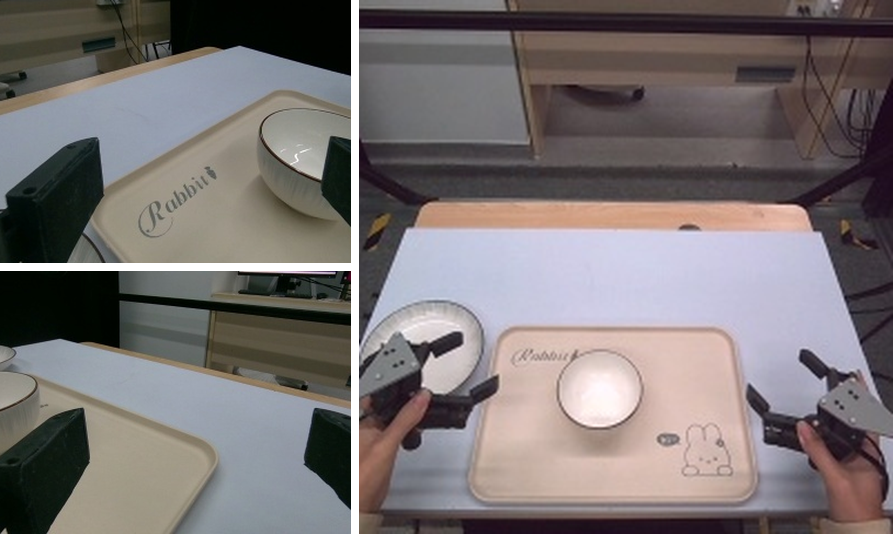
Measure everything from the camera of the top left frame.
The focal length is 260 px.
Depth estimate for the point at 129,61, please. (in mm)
1657 mm

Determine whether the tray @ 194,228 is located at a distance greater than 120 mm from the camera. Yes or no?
yes

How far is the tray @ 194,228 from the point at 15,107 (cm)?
36.5 cm

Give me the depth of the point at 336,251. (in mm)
193 mm

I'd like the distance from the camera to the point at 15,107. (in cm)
42.0 cm

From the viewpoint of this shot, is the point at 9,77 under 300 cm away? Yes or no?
yes

